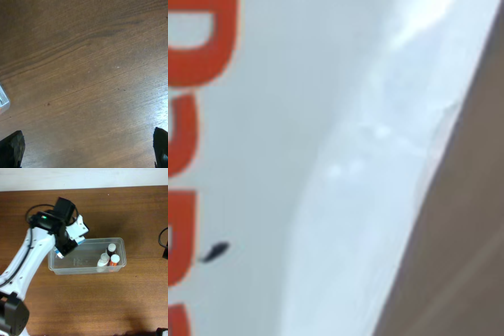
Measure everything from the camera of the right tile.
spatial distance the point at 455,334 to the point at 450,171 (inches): 2.4
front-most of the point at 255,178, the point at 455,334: point at 255,178
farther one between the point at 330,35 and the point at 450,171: point at 450,171
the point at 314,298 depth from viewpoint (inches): 2.4
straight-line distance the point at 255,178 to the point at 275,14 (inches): 0.5
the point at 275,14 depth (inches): 2.0
